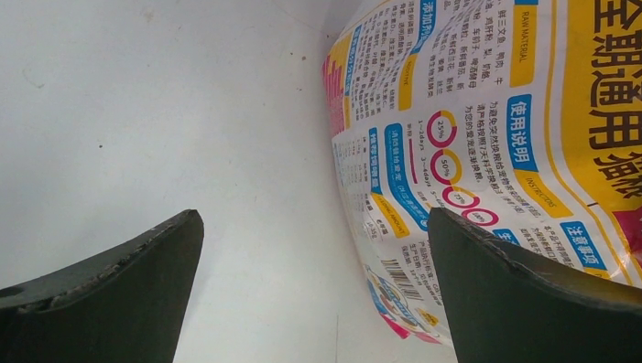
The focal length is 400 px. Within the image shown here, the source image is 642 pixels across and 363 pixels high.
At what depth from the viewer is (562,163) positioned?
0.497 feet

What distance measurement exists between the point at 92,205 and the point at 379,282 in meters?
0.21

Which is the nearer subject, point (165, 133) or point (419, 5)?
point (419, 5)

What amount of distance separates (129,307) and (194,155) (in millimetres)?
225

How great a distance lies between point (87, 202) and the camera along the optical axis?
0.28 m

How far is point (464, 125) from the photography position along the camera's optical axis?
0.18 m

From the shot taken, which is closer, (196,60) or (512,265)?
(512,265)

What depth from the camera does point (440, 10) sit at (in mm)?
215

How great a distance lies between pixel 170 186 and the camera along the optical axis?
0.30 m

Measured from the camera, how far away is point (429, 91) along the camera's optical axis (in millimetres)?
201

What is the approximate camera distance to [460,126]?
0.602 feet

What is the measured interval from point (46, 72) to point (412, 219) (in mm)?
265

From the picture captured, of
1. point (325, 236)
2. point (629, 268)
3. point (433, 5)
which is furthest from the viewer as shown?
point (325, 236)

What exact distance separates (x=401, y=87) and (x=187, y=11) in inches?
7.68

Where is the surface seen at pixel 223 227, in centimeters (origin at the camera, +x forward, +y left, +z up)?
(31.4, 7.7, -3.6)

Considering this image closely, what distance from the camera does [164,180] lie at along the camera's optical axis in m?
0.30

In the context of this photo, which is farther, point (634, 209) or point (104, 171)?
point (104, 171)

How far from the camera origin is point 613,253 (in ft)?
0.55

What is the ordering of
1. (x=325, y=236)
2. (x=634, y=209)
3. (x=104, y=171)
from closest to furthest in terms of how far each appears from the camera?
(x=634, y=209) < (x=104, y=171) < (x=325, y=236)

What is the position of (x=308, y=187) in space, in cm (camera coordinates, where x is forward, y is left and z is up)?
(34.5, 1.1, -0.5)

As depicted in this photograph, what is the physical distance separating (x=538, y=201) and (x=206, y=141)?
0.23 metres

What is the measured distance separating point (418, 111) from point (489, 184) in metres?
0.05

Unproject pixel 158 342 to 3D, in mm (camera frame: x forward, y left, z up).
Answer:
(111, 46, -45)
